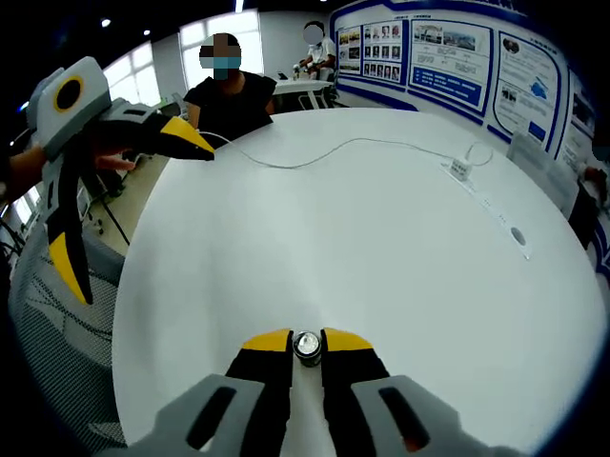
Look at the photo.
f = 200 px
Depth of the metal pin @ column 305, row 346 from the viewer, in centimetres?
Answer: 9.0 cm
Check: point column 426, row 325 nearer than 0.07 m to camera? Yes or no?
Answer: no
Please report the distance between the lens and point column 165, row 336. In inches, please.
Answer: 5.4 in
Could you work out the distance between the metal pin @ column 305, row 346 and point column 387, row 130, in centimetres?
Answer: 54.6 cm
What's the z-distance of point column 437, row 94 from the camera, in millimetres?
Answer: 1517 mm
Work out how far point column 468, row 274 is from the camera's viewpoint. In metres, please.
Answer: 0.169 m
